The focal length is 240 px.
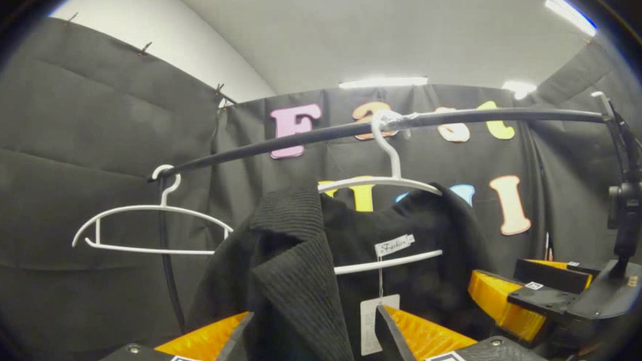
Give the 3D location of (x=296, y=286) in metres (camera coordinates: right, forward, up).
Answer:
(-0.013, 0.115, -0.065)

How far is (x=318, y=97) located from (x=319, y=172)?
511mm

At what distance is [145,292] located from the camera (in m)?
0.633

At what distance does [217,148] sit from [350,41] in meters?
1.870

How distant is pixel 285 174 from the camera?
1117mm

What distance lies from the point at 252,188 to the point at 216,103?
0.695 metres

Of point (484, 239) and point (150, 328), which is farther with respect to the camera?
point (150, 328)

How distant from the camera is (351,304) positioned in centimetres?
22.8

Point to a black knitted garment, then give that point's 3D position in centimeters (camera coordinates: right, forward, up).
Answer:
(298, 294), at (-1.1, 11.2, -6.9)

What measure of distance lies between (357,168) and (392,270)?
2.723 ft

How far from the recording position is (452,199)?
266mm

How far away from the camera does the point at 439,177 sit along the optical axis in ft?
3.052

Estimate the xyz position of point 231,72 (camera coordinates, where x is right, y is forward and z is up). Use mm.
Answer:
(-770, 1754, 1095)

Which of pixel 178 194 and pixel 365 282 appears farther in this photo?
pixel 178 194

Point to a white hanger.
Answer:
[397,168]

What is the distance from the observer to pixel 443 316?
0.693 ft

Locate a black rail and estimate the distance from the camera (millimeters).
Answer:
(321, 136), 308 millimeters

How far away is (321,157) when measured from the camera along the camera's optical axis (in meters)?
1.113

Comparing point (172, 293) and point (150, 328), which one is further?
point (150, 328)

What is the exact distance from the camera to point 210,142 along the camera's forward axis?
1200 mm
